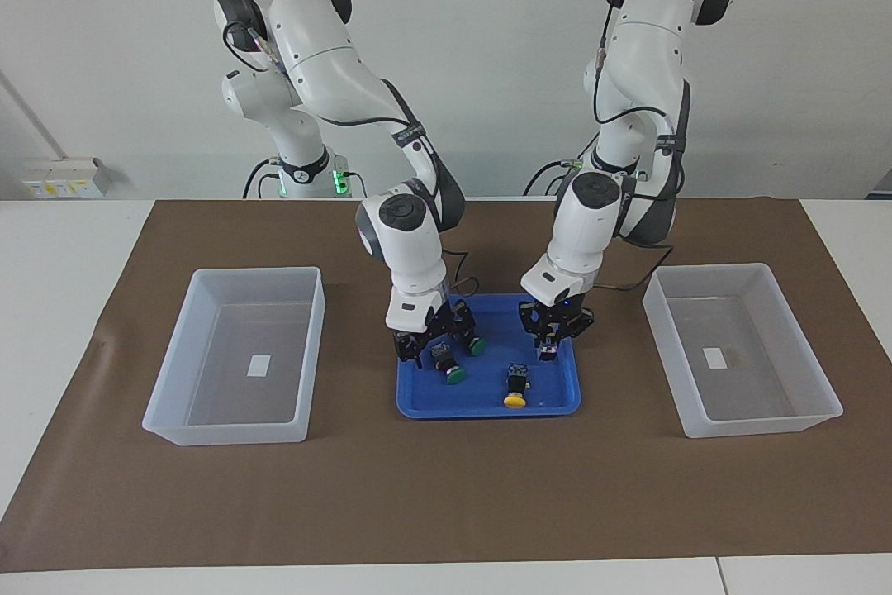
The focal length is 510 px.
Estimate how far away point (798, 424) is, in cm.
91.6
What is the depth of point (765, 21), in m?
1.55
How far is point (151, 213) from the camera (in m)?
1.19
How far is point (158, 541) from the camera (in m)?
0.79
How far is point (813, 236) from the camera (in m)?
1.20
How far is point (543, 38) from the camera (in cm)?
156.4
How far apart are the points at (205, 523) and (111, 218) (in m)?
0.78
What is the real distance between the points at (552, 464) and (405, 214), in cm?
49.4
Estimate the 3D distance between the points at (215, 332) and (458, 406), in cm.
50.8
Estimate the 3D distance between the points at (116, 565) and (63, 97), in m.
1.58
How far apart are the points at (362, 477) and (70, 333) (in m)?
0.67
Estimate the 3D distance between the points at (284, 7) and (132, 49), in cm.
117.1
